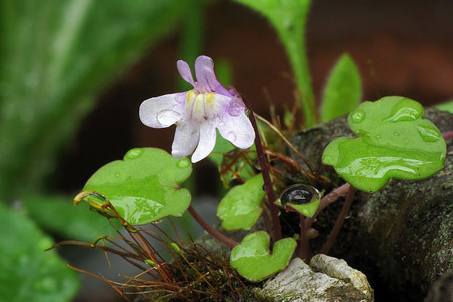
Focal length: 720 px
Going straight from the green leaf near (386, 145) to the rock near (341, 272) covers 0.013 metres.
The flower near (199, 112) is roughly 0.010 metres across.
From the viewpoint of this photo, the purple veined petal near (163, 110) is 0.069 metres away.
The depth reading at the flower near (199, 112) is 0.068 metres.
